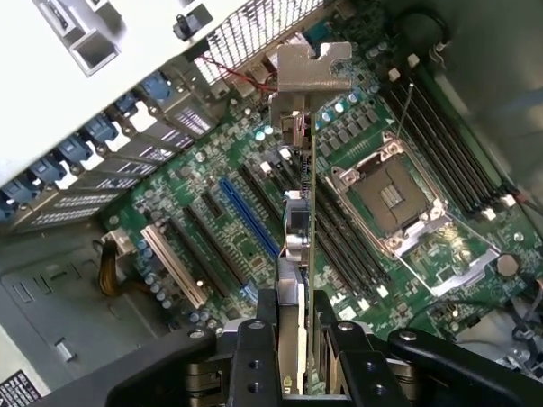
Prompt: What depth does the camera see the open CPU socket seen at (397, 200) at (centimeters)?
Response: 32.1

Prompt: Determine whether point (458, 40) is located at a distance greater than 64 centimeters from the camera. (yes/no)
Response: no

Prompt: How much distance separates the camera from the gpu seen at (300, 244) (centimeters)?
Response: 14.6

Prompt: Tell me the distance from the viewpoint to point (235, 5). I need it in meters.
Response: 0.169

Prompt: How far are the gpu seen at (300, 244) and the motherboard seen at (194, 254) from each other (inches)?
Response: 7.6

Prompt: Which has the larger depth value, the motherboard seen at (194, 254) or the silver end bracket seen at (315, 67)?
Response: motherboard

